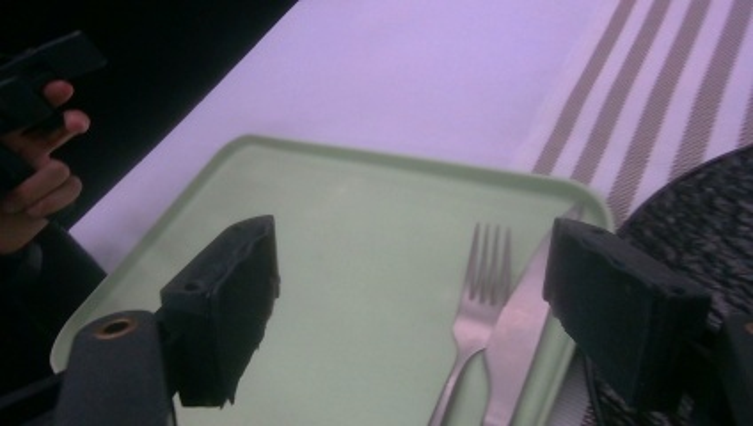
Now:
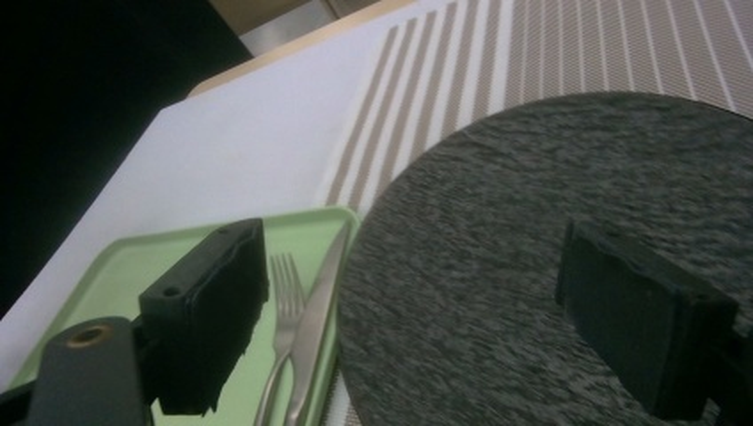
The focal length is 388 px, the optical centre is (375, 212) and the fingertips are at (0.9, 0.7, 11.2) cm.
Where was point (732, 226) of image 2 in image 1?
out of view
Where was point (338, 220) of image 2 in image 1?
[563, 198]
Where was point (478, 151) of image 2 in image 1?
out of view
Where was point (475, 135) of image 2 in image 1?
out of view
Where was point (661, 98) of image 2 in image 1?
out of view
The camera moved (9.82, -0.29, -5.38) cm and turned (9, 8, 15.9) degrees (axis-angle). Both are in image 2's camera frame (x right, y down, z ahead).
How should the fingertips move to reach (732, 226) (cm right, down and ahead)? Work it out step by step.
Match in image 1: out of view, so can't triangulate
Depth ≈ 14.5 cm
Right of the camera ≈ 13.5 cm
Down from the camera ≈ 0.5 cm
Offset = (right, down, depth) - fingertips = (13.5, 0.5, 14.5) - (0.9, 0.7, 11.2) = (12.6, -0.2, 3.3) cm
If I closed now, would that point be between the fingertips? no
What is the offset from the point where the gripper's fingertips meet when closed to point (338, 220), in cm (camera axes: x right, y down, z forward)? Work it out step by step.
Match in image 1: (563, 198)
Lens distortion: small
With the camera's turn undone = (563, 198) rotated by (-9, -8, -15.9) degrees = (498, 217)
Parallax in x = 498 - 338 = 160 px
Pixels from centre = 498 - 375 = 123 px
Depth = (focal length * move right - pixels from centre * move ahead) / parallax = (388 * 9.82 - 123 * (-5.38)) / 160 = (3810.16 - (-661.74)) / 160 = 4471.9 / 160 = 27.9 cm
Right of the camera = (x - centre x) * depth / focal length = (338 - 375) * 27.9 / 388 = -2.7 cm
Down from the camera = (y - centre y) * depth / focal length = (220 - 212) * 27.9 / 388 = 0.6 cm
Offset = (right, down, depth) - fingertips = (-2.7, 0.6, 27.9) - (0.9, 0.7, 11.2) = (-3.6, -0.1, 16.7) cm
If I closed now, would that point be between the fingertips? no
